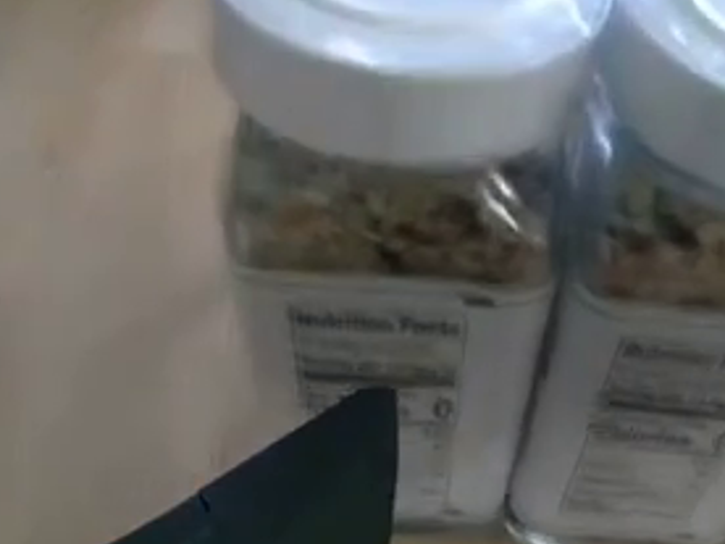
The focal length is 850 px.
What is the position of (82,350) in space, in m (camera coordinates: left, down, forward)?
(0.074, 0.021, 0.248)

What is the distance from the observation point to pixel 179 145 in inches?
11.99

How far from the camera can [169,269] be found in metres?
0.267

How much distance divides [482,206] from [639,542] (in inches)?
3.43

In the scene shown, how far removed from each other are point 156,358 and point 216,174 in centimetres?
7.5

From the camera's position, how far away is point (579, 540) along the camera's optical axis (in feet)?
0.506

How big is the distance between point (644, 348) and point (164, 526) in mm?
64

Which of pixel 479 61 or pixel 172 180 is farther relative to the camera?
pixel 172 180

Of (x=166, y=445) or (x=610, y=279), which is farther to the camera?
(x=166, y=445)

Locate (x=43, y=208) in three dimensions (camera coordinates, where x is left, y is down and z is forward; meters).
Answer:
(0.096, -0.019, 0.285)

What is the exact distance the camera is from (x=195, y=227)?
10.98 inches

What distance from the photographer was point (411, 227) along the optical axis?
10.1cm

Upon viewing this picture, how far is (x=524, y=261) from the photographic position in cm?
10.3

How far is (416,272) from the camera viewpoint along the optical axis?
4.11 inches

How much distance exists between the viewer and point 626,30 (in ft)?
0.291

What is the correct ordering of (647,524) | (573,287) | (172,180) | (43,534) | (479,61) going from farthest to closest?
(172,180)
(43,534)
(647,524)
(573,287)
(479,61)

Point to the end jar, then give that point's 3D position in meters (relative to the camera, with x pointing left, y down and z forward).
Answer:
(408,195), at (-0.006, -0.009, 0.098)
